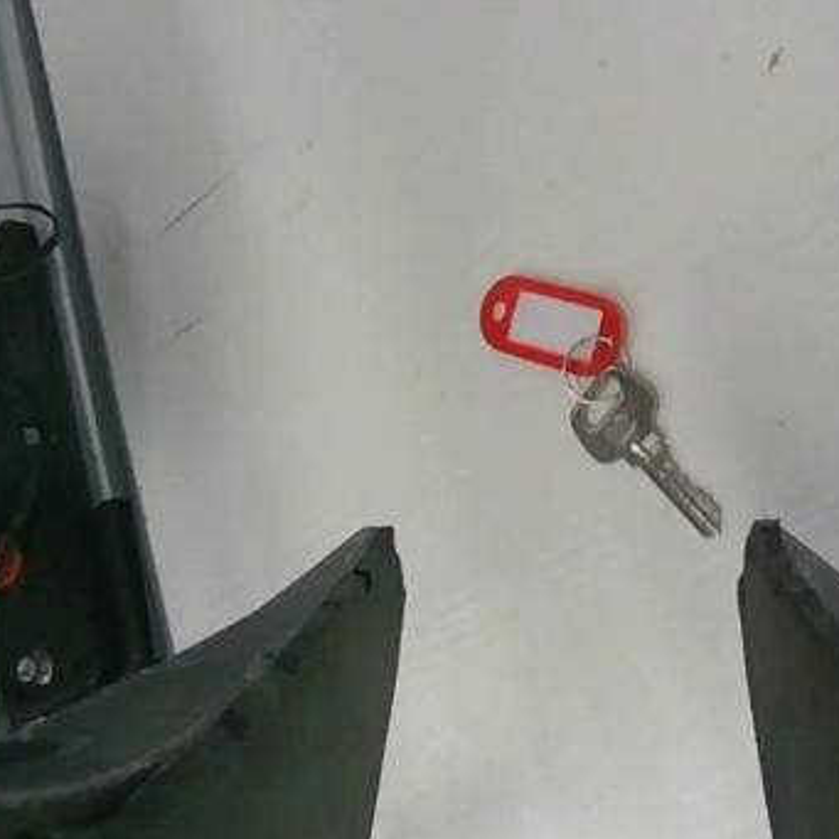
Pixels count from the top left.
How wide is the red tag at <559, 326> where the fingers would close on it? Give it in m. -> 0.022
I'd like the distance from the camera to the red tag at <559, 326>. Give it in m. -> 0.291
